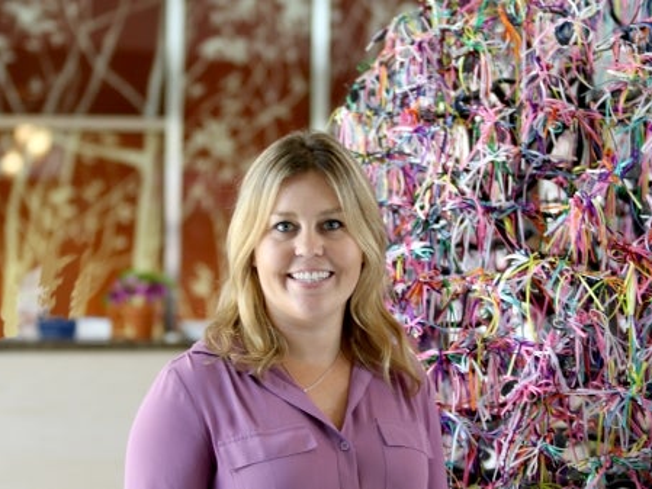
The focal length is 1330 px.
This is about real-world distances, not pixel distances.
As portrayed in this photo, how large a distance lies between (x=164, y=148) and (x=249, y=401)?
510cm

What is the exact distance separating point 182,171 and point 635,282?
493 cm

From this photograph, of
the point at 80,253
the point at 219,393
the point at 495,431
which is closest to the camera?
the point at 219,393

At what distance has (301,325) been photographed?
1.85 metres

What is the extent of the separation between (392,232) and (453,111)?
0.28 metres

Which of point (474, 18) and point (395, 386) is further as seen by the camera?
point (474, 18)

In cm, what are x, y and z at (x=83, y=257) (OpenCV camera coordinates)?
(-121, 7, 667)

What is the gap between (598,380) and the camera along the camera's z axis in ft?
6.77

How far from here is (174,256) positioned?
675 cm

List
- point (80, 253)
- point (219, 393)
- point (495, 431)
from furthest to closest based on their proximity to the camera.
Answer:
point (80, 253) > point (495, 431) > point (219, 393)

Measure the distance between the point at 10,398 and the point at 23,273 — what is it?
1348mm

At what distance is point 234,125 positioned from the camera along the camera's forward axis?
6.84 metres

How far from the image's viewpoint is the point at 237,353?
1.78m

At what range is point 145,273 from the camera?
21.3 ft

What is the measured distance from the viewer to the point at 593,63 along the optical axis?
2156 mm

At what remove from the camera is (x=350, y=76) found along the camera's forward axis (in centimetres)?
699

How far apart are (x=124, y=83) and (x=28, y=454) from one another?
2155 mm

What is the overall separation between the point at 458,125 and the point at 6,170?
4.72 m

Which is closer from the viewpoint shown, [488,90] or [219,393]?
[219,393]

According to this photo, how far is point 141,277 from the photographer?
6447 mm

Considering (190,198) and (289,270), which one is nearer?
(289,270)

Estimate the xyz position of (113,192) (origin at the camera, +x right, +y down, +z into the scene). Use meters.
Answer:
(-1.07, -0.26, 6.73)

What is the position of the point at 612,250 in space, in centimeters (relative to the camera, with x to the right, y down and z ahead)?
(44, 1, 205)
